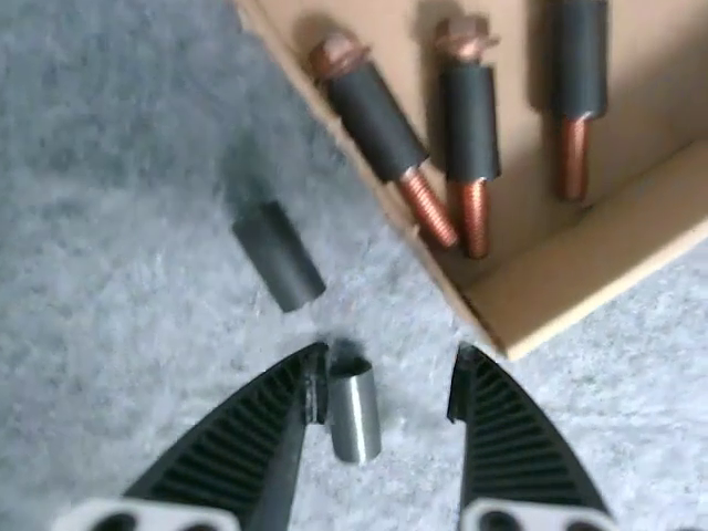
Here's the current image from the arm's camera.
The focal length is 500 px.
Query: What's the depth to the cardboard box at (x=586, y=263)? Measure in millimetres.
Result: 144 mm
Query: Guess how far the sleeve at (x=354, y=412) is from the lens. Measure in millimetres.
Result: 174 mm
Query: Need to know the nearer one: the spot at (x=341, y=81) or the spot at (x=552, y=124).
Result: The spot at (x=341, y=81)
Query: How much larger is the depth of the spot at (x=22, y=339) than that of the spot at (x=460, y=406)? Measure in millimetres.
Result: 64 mm
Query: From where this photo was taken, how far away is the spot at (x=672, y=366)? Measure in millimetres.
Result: 193 mm
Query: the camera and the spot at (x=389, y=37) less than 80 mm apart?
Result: No
